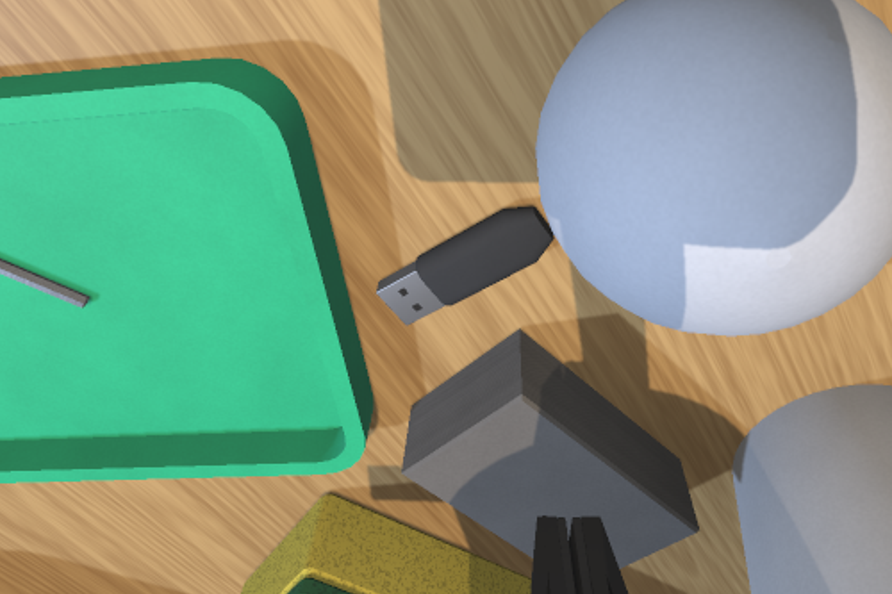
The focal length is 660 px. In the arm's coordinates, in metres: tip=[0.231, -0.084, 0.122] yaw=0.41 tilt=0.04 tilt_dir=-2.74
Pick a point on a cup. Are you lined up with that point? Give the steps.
Cup: at (857, 553)
Going straight down, the gripper lands at: (544, 294)
Error right in the picture ≈ 0.062 m
Error up in the picture ≈ -0.029 m
Picture right, in the arm's axes = (cos(yaw), sin(yaw)) = (cos(0.41), sin(0.41)) = (0.917, 0.399)
Picture up, in the arm's axes = (-sin(yaw), cos(yaw)) = (-0.399, 0.917)
Move = error right × picture right + error up × picture up = 0.062 × (0.917, 0.399) + (-0.029) × (-0.399, 0.917) = (0.068, -0.002) m
Target = tip + move = (0.231, -0.084) + (0.068, -0.002) = (0.299, -0.086) m
Length of the move = √(0.068² + (-0.002)²) = 0.068 m
Lined up (within 0.02 m)? 0.068 ≥ 0.02, so no
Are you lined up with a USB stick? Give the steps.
USB stick: at (468, 263)
Going straight down, the gripper lands at: (544, 294)
Error right in the picture ≈ -0.018 m
Error up in the picture ≈ 0.013 m
Picture right, in the arm's axes = (cos(yaw), sin(yaw)) = (cos(0.41), sin(0.41)) = (0.917, 0.399)
Picture up, in the arm's axes = (-sin(yaw), cos(yaw)) = (-0.399, 0.917)
Move = error right × picture right + error up × picture up = -0.018 × (0.917, 0.399) + 0.013 × (-0.399, 0.917) = (-0.022, 0.005) m
Target = tip + move = (0.231, -0.084) + (-0.022, 0.005) = (0.209, -0.079) m
Length of the move = √((-0.022)² + 0.005²) = 0.023 m
Lined up (within 0.02 m)? 0.023 ≥ 0.02, so no
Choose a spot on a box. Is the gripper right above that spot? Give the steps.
Box: at (545, 453)
Going straight down, the gripper lands at: (544, 294)
Error right in the picture ≈ 0.000 m
Error up in the picture ≈ -0.030 m
Picture right, in the arm's axes = (cos(yaw), sin(yaw)) = (cos(0.41), sin(0.41)) = (0.917, 0.399)
Picture up, in the arm's axes = (-sin(yaw), cos(yaw)) = (-0.399, 0.917)
Move = error right × picture right + error up × picture up = 0.000 × (0.917, 0.399) + (-0.030) × (-0.399, 0.917) = (0.012, -0.028) m
Target = tip + move = (0.231, -0.084) + (0.012, -0.028) = (0.243, -0.112) m
Length of the move = √(0.012² + (-0.028)²) = 0.030 m
Lined up (within 0.02 m)? 0.030 ≥ 0.02, so no
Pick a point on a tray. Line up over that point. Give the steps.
Tray: at (156, 279)
Going straight down, the gripper lands at: (544, 294)
Error right in the picture ≈ -0.092 m
Error up in the picture ≈ 0.003 m
Picture right, in the arm's axes = (cos(yaw), sin(yaw)) = (cos(0.41), sin(0.41)) = (0.917, 0.399)
Picture up, in the arm's axes = (-sin(yaw), cos(yaw)) = (-0.399, 0.917)
Move = error right × picture right + error up × picture up = -0.092 × (0.917, 0.399) + 0.003 × (-0.399, 0.917) = (-0.086, -0.034) m
Target = tip + move = (0.231, -0.084) + (-0.086, -0.034) = (0.145, -0.118) m
Length of the move = √((-0.086)² + (-0.034)²) = 0.092 m
Lined up already (within 0.02 m)? 0.092 ≥ 0.02, so no
